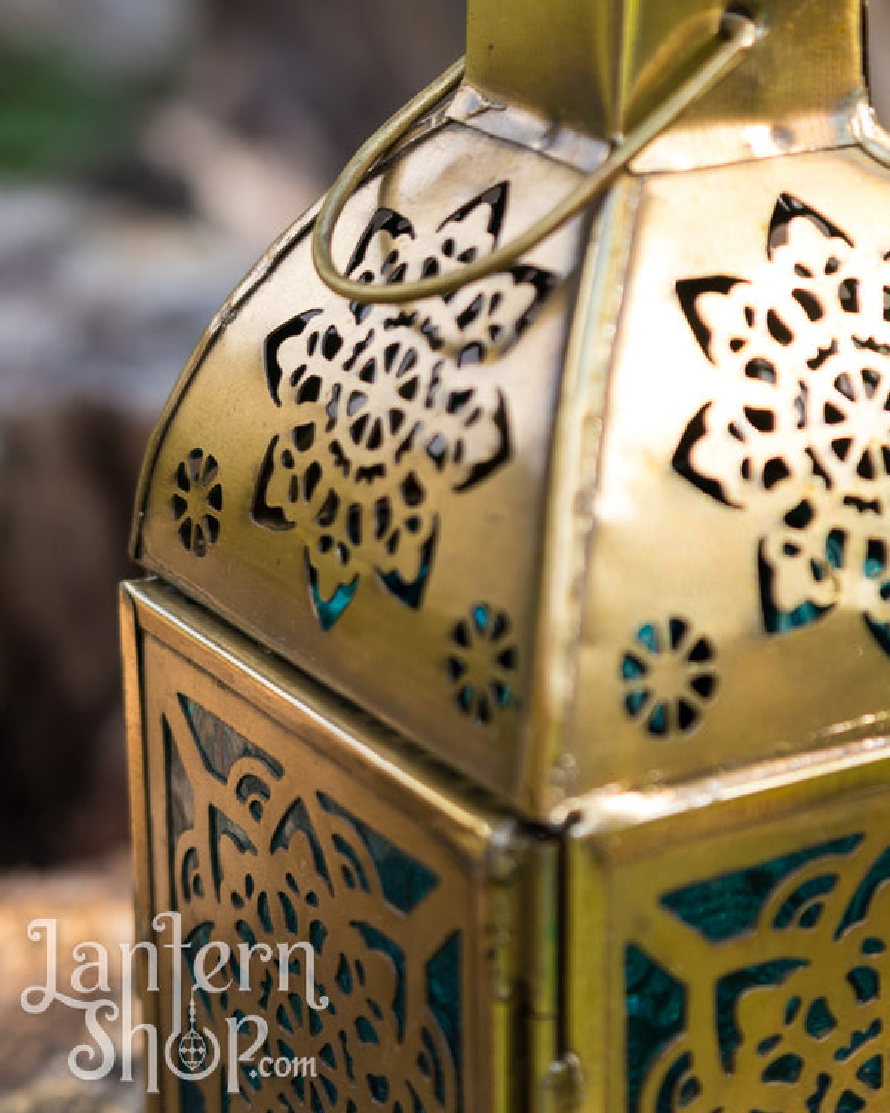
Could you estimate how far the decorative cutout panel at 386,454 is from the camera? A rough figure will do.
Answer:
About 34 centimetres.
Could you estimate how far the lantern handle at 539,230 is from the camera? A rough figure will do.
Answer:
About 33 centimetres.
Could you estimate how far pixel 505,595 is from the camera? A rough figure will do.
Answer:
About 32 centimetres.
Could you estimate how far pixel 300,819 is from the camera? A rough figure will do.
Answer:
About 36 centimetres.
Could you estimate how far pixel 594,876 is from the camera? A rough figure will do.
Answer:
About 31 centimetres.
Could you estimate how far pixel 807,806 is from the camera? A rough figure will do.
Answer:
About 33 centimetres.
